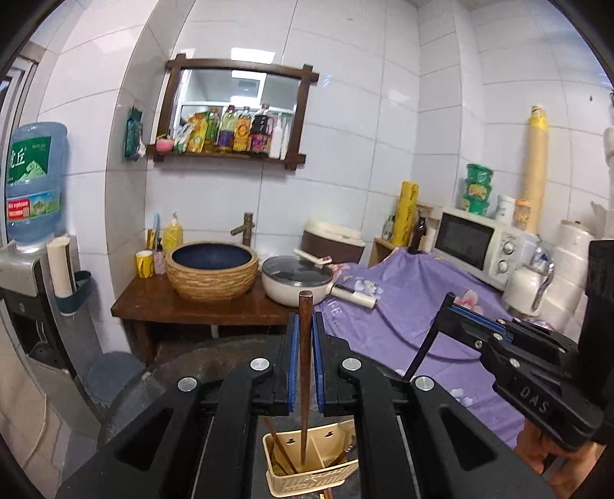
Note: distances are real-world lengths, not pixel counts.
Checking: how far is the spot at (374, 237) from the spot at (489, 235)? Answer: 72.3cm
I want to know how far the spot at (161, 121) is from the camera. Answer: 81.3cm
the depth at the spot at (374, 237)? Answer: 136.9cm
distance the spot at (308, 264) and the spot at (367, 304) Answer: 30.0cm
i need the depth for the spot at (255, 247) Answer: 118.6cm
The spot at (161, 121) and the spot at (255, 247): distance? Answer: 81.6cm
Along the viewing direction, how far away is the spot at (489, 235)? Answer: 71.9cm
